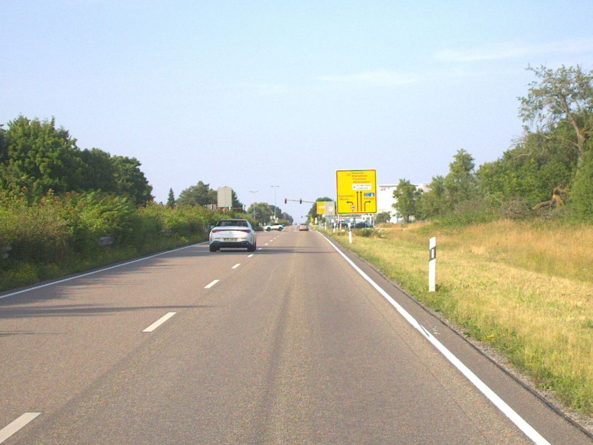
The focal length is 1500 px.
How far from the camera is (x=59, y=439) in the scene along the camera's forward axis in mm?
10345

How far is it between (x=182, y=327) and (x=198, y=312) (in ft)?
10.9

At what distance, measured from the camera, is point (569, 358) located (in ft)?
49.1

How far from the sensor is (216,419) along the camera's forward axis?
449 inches

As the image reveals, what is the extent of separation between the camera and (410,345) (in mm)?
17892

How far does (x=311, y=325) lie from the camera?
68.2 ft

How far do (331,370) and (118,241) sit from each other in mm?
38211

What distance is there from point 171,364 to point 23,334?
4.40m

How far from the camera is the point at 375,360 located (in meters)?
16.0

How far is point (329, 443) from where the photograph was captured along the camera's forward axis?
405 inches

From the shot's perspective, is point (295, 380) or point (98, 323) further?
point (98, 323)

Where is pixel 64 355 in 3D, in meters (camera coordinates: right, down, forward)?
(-2.54, 1.45, 16.51)

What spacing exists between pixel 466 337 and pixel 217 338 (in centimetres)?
319

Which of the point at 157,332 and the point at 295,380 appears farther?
the point at 157,332

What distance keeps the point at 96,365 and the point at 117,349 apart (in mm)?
1872

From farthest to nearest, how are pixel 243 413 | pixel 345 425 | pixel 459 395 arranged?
1. pixel 459 395
2. pixel 243 413
3. pixel 345 425

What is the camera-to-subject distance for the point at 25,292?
29385 millimetres

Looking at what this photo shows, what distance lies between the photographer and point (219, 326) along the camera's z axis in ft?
67.6

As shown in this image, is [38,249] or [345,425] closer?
[345,425]

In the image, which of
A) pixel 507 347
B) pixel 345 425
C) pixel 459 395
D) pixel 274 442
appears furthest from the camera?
pixel 507 347

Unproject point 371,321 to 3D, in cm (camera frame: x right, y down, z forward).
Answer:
(109, 143, 2183)

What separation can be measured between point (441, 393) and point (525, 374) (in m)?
2.50

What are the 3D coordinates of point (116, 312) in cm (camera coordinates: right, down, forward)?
(-281, 140, 2360)
